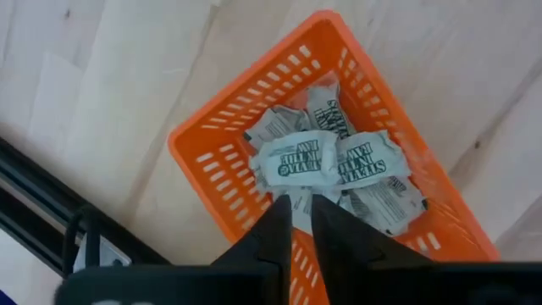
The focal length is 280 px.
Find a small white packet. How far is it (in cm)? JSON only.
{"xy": [371, 159], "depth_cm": 15.7}
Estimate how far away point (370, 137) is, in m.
0.157
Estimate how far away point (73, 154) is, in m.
0.255
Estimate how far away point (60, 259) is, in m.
0.255
